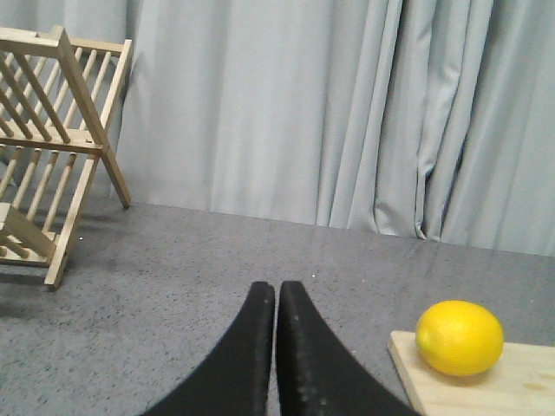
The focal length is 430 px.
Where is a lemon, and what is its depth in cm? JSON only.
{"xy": [459, 336], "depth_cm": 37.9}
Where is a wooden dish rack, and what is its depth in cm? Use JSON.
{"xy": [52, 156], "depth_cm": 56.1}
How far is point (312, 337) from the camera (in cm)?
8.4
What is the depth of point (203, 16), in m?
0.685
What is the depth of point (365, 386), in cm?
7.0
